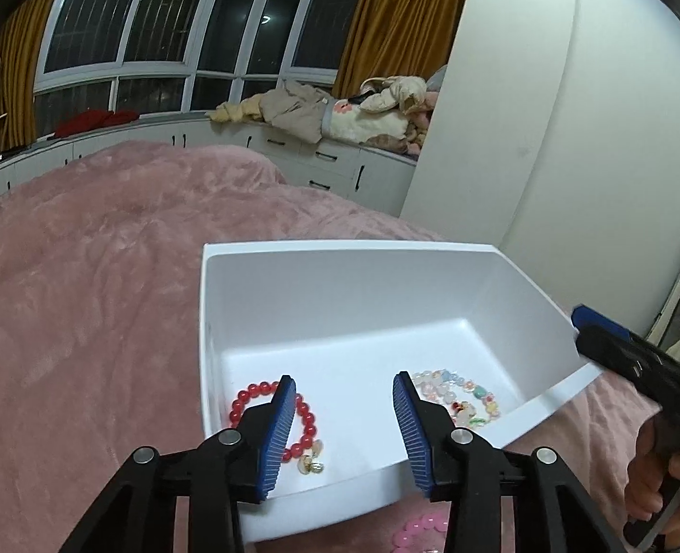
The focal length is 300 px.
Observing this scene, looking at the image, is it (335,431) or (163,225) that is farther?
(163,225)

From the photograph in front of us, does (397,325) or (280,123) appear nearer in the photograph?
(397,325)

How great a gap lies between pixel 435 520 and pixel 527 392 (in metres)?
0.170

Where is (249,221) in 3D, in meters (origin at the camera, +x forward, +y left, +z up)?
(0.400, 0.128, 0.080)

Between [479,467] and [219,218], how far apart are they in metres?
0.406

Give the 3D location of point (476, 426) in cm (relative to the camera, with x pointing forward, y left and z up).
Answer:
(21.1, -11.9, -12.7)

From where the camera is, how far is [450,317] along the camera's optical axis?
0.322m

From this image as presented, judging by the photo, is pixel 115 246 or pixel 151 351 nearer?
pixel 151 351

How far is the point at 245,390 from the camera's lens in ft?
0.694

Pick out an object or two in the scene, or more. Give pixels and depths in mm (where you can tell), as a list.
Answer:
- red bracelet (310,423)
- pink blanket (75,289)
- white box (497,308): 290 mm

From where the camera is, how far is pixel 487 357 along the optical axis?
29.4 centimetres

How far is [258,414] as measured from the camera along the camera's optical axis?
8.7 centimetres

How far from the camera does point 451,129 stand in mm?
851

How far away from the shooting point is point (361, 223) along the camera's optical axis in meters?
0.493

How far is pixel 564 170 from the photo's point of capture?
752mm

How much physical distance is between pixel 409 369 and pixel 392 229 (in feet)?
0.993

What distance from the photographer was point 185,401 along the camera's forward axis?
176 millimetres

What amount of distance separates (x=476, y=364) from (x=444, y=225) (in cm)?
79.9
